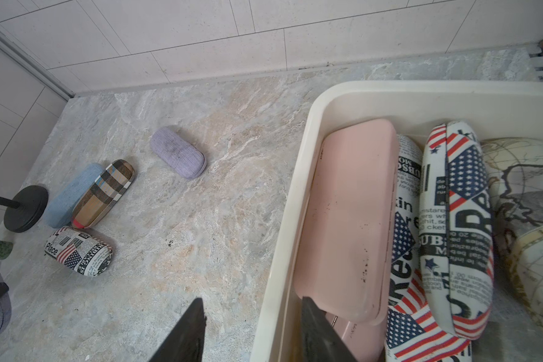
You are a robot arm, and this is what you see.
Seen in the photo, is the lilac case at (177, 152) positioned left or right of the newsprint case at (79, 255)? right
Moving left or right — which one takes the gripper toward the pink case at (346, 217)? right
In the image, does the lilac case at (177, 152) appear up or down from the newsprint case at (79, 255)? up
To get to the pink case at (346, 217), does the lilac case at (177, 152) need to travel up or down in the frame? down
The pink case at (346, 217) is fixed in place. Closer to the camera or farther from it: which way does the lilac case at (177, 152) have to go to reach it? closer
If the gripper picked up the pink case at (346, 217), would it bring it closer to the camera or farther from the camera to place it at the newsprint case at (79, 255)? farther
